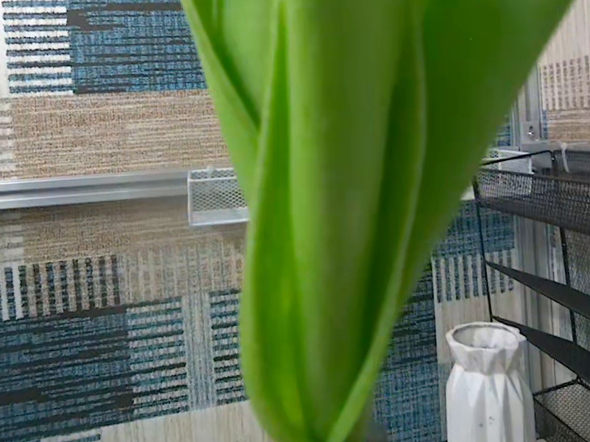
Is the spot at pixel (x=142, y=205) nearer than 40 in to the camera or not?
yes
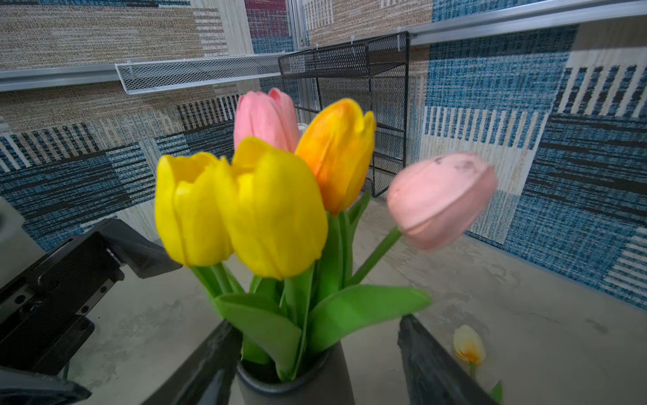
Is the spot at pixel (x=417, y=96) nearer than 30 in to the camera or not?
yes
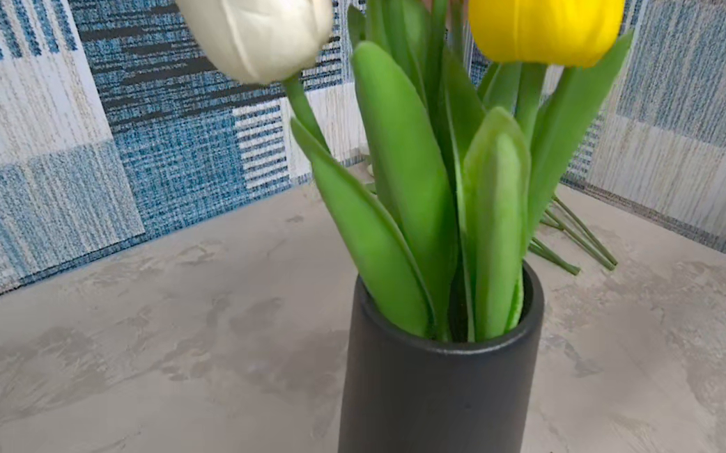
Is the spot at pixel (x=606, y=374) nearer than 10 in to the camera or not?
no
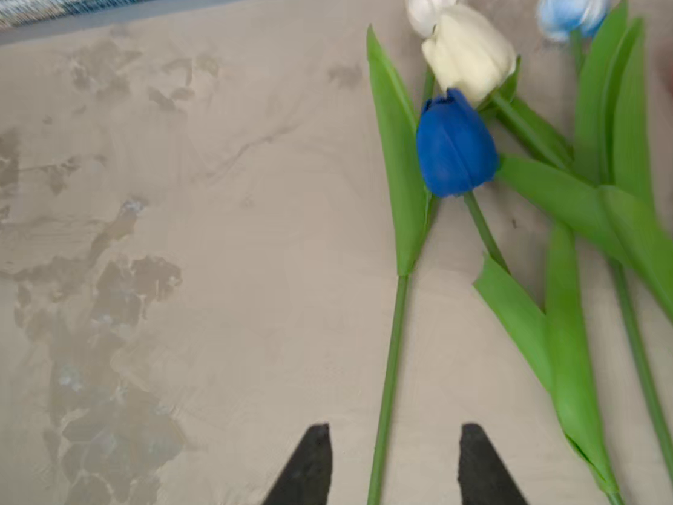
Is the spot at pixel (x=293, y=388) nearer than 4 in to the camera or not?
no
